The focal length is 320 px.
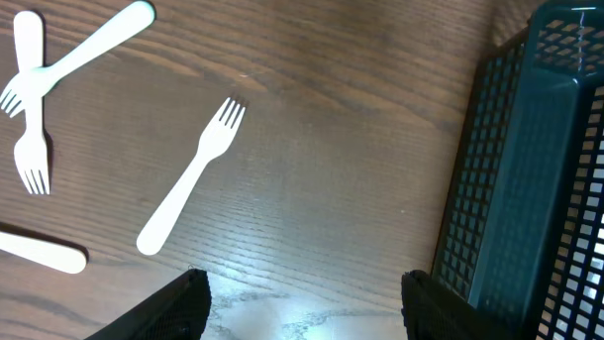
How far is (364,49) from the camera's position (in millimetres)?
298

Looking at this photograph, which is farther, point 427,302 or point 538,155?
point 538,155

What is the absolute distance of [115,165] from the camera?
291 mm

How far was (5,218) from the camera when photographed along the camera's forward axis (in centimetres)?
28.8

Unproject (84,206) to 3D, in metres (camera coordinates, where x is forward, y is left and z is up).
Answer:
(0.291, 0.199, -0.034)

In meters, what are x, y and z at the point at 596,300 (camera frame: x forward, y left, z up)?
(0.255, -0.236, -0.105)

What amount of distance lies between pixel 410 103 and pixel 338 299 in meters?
0.20

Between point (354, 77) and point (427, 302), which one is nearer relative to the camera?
point (427, 302)

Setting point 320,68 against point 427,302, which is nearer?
point 427,302

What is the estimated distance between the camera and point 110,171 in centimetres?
29.1

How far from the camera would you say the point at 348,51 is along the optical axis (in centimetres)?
29.7

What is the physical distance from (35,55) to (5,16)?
42 millimetres

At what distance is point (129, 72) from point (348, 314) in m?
0.30

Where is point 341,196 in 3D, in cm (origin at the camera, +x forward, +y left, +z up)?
(30.3, -3.7, -2.5)

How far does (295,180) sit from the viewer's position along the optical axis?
0.30 metres

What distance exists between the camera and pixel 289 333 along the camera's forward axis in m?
0.31

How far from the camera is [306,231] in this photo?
303 mm

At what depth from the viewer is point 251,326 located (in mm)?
304

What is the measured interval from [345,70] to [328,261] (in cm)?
17.9

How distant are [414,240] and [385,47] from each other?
18.4 cm

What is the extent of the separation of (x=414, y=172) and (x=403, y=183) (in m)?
0.01
